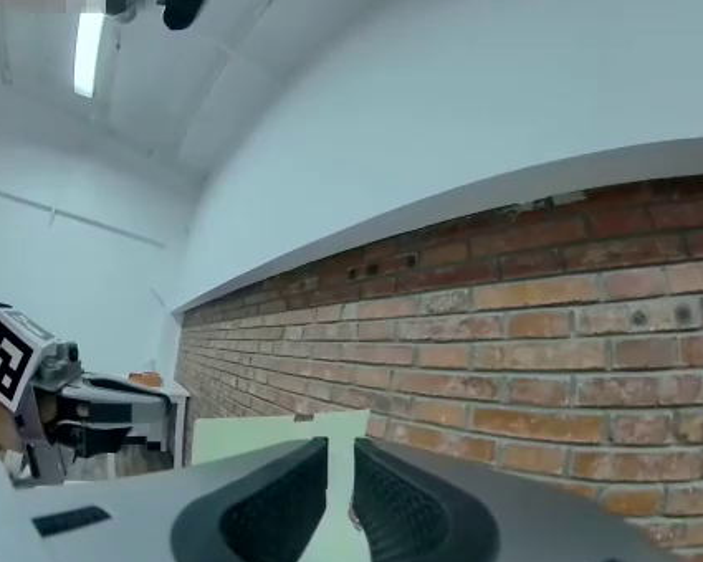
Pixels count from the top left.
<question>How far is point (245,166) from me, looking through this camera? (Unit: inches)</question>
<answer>60.7</answer>
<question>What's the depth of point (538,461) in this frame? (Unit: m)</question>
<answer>0.305</answer>
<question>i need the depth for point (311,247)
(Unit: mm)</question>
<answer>734</answer>
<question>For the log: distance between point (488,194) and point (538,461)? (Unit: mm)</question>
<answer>489</answer>
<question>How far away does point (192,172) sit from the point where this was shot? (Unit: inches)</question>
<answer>107.9</answer>
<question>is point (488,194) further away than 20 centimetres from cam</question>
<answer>Yes.</answer>
